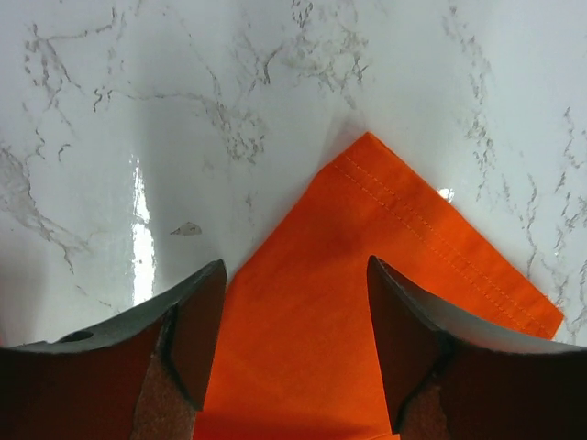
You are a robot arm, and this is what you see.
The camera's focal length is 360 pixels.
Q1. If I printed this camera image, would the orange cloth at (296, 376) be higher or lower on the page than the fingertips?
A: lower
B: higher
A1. A

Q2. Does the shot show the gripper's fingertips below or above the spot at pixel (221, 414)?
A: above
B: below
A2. A

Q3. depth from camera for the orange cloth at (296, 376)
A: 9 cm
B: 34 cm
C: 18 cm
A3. C

